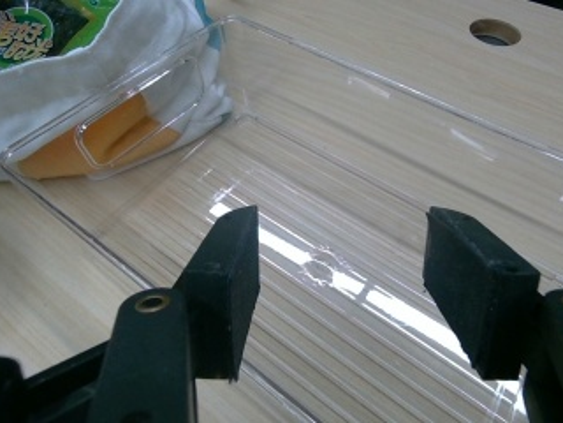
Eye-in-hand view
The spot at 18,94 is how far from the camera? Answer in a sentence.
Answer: The estimated depth of the spot at 18,94 from the camera is 19.4 cm.
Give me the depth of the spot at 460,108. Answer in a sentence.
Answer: The picture puts the spot at 460,108 at a depth of 29.6 cm.
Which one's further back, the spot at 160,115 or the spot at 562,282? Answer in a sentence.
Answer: Comparing the spot at 562,282 and the spot at 160,115, the more distant object is the spot at 160,115.
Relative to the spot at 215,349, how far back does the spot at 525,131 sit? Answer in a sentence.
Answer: The spot at 525,131 is more remote from the camera than the spot at 215,349 by 20.2 cm.
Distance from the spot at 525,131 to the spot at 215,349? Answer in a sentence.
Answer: The spot at 215,349 and the spot at 525,131 sit about 29.8 cm from each other.
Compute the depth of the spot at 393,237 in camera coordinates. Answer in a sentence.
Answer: By my estimate, the spot at 393,237 is 23.1 cm from the camera.
